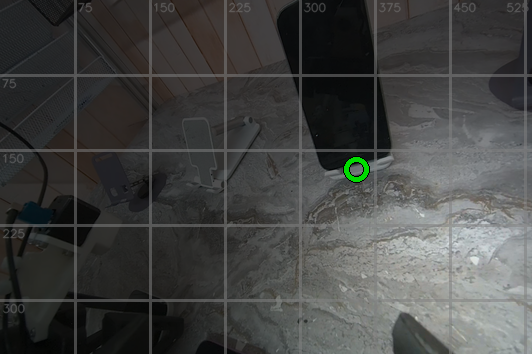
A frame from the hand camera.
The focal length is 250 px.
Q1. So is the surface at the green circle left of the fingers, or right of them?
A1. Right.

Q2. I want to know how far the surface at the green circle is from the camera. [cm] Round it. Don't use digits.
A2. Twenty-six centimetres.

